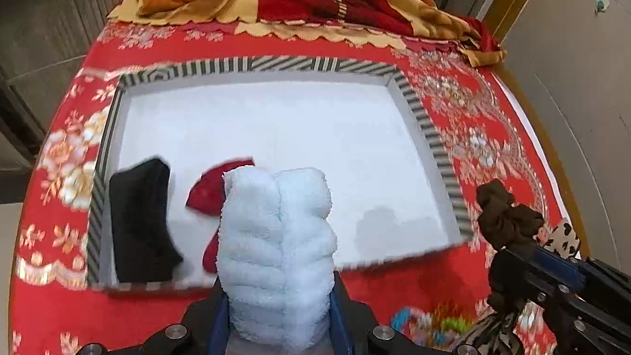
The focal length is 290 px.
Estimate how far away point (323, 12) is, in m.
0.377
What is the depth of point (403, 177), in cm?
27.7
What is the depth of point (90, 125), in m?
0.270
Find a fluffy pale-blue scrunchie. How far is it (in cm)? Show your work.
Pixel: (277, 247)
Endpoints: (216, 267), (334, 268)
Span in pixels = sqrt((334 - 216)^2 + (268 - 267)^2) = 118 px
True span ≈ 4.3 cm
Depth = focal length * true span / span in pixels = 290 * 4.3 / 118 = 10.6 cm
